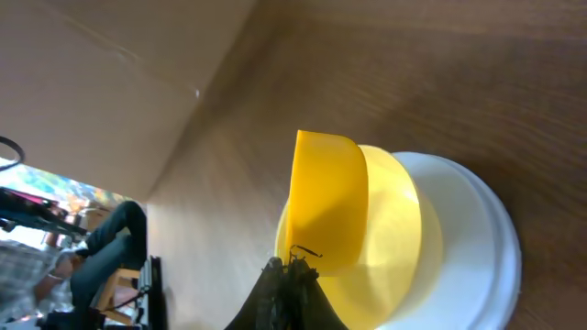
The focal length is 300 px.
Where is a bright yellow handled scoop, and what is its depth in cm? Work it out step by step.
Location: (328, 192)
Edges: (320, 271), (336, 136)
Apparent span = √((336 − 320)² + (271 − 136)²) = 136 px
Real span ≈ 5.9 cm
Distance from the camera = focal length × real span / apparent span = 300 × 5.9 / 136 = 13.0 cm
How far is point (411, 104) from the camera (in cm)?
28.9
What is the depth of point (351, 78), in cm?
37.5
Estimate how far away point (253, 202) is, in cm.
44.5
